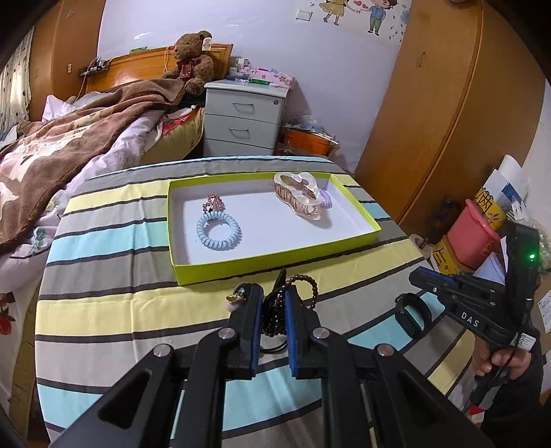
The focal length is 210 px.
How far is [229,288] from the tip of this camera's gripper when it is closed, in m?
0.095

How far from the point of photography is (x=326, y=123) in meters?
1.287

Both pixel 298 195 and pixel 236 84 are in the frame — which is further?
pixel 236 84

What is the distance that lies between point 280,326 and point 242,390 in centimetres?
8.6

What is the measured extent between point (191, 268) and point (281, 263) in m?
0.099

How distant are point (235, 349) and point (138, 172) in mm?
379

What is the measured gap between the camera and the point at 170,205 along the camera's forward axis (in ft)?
0.820

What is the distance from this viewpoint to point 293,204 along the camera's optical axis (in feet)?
1.006

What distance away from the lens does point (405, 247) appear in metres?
0.320

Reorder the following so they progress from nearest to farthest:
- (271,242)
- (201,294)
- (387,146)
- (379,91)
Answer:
(201,294) < (271,242) < (387,146) < (379,91)

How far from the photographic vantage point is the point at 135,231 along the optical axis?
0.770 ft

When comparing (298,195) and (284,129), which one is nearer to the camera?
(298,195)

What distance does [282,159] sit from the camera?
44.1cm

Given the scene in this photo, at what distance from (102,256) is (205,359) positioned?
23.4 centimetres

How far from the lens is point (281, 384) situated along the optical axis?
154 millimetres

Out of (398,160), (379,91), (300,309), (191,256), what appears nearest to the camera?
(300,309)

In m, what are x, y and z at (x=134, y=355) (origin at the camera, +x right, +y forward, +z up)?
(-0.125, 0.139, -0.107)

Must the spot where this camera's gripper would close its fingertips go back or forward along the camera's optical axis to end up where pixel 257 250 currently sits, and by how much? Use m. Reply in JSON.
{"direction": "forward", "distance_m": 0.122}

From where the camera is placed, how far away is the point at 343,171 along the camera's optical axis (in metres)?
0.473

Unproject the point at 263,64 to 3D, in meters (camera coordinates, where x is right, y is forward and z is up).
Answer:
(-0.058, 1.040, 1.120)

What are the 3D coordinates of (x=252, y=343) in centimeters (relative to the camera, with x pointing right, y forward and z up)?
(-0.7, 7.1, -3.9)

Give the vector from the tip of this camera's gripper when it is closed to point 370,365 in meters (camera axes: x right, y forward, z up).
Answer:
(0.035, -0.072, -0.010)

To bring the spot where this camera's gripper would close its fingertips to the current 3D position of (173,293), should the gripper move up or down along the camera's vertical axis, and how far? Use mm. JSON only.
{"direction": "down", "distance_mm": 23}

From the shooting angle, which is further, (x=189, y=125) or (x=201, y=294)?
(x=189, y=125)

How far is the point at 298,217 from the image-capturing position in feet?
1.018

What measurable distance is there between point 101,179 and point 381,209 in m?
0.557

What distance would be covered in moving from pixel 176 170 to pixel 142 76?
153.4 centimetres
